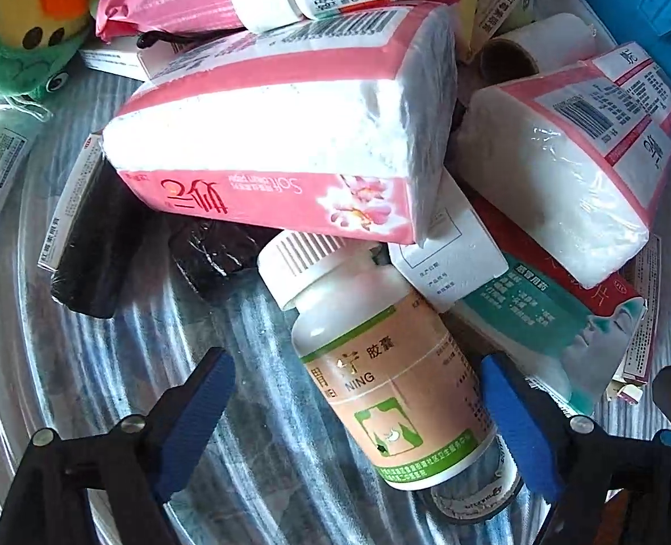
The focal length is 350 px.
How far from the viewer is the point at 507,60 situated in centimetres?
16.4

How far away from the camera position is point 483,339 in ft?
0.430

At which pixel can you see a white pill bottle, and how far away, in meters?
(382, 363), 0.103 meters

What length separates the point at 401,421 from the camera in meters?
0.101

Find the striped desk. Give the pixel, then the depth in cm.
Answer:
(70,385), 13.7 cm

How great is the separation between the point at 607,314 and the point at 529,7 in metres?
0.210

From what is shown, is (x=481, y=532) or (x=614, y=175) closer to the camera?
(x=614, y=175)

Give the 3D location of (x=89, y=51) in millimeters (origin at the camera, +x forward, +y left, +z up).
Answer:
(145, 158, 136)

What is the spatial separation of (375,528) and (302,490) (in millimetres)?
41

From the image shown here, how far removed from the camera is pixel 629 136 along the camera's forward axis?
10.0 centimetres

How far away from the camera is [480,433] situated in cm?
10.2

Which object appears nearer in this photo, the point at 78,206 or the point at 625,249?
the point at 625,249

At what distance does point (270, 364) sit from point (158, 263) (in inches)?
2.80

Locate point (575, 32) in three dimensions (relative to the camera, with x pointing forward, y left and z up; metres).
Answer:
(0.155, -0.166, 0.167)

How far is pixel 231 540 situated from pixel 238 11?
21.9 cm

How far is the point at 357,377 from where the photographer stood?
0.348ft

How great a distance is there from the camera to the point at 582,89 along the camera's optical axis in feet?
0.377

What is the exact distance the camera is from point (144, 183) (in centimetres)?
11.0

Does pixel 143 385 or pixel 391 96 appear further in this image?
pixel 143 385
